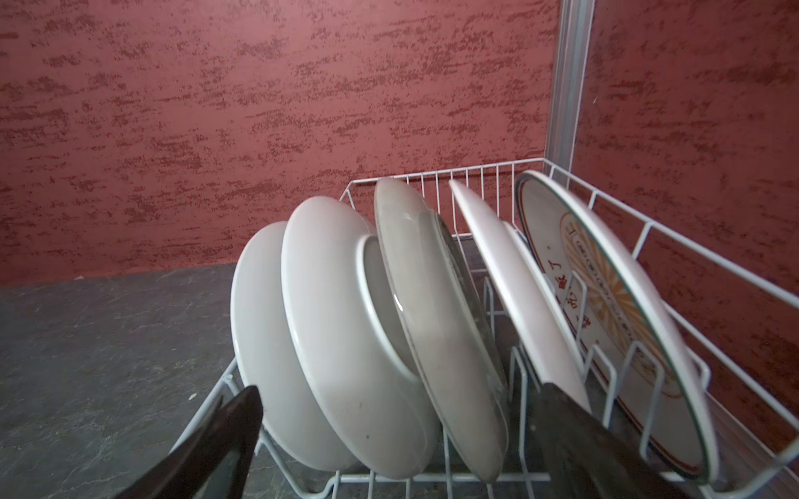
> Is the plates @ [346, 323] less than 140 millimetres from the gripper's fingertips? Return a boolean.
true
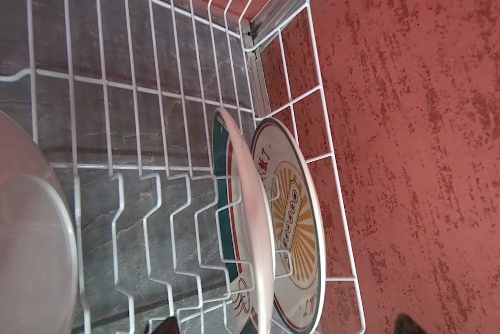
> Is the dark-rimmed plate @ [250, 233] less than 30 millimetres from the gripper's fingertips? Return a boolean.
false
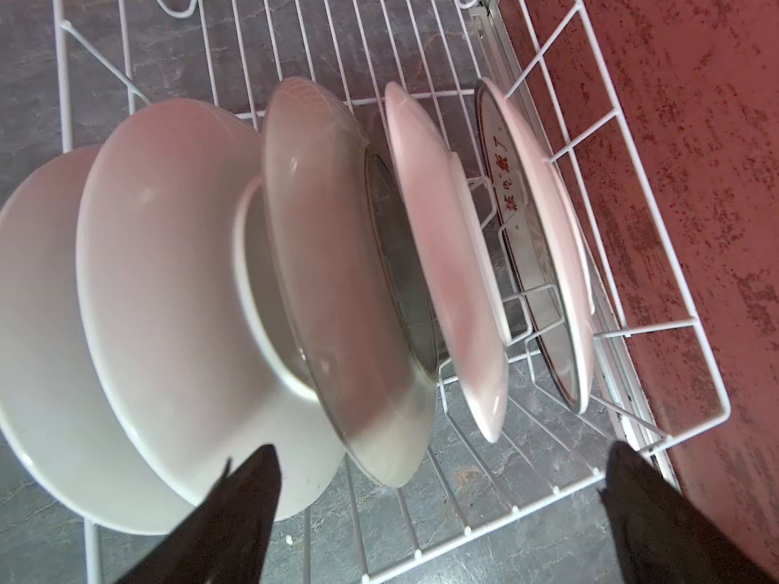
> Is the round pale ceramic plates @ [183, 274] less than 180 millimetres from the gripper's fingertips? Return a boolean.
true
